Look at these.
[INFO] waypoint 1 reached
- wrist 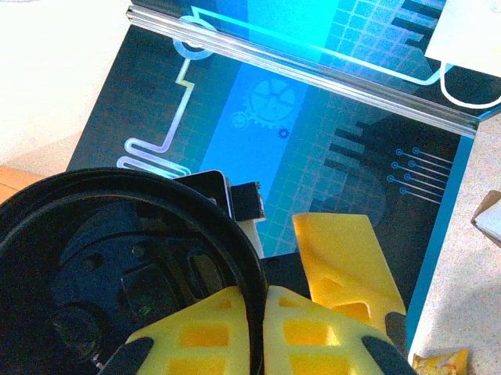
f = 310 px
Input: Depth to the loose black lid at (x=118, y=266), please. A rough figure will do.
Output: 0.10 m
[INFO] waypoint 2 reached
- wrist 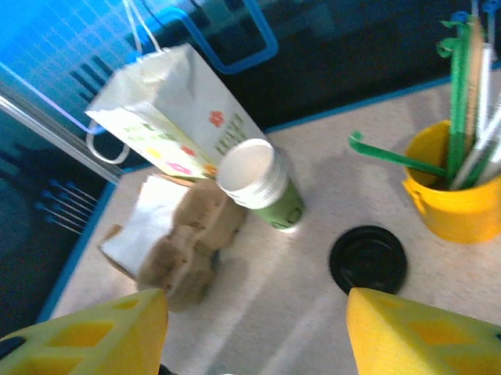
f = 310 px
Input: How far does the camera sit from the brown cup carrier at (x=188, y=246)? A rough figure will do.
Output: 0.48 m
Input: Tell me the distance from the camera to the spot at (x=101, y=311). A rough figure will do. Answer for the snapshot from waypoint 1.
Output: 0.10 m
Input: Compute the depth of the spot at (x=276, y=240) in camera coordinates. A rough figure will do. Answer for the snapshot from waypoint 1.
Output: 0.77 m
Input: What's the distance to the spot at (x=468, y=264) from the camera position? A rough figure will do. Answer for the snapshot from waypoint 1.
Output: 0.57 m
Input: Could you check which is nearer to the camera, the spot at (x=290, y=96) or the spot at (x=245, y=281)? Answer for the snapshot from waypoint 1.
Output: the spot at (x=245, y=281)
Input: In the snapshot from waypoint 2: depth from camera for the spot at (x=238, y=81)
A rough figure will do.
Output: 0.61 m
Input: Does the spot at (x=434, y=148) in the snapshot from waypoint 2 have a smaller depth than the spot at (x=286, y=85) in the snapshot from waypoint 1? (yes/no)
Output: yes
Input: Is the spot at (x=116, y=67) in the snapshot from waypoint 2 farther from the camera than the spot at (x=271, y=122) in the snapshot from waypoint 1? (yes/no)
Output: no
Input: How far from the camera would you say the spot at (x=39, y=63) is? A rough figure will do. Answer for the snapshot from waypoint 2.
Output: 0.67 m
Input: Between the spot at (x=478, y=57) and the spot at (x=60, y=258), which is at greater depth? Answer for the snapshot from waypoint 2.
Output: the spot at (x=60, y=258)
